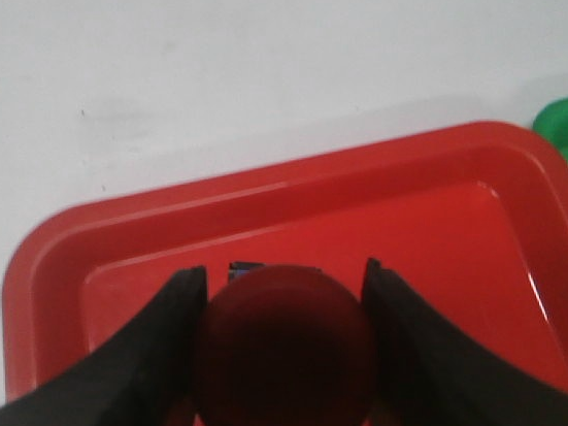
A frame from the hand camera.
- how far the surface at (x=173, y=52) from the surface at (x=285, y=24)
Tell me briefly.
- About 6.8 cm.
- how far the surface at (x=10, y=35) from the surface at (x=168, y=244)
Tell me briefly.
- About 16.2 cm.
- how far the surface at (x=478, y=32) from the surface at (x=200, y=398)
Tell me briefly.
- About 28.2 cm.
- The surface at (x=30, y=279) nearer to the lens than the surface at (x=173, y=52)? Answer yes or no.
- Yes.
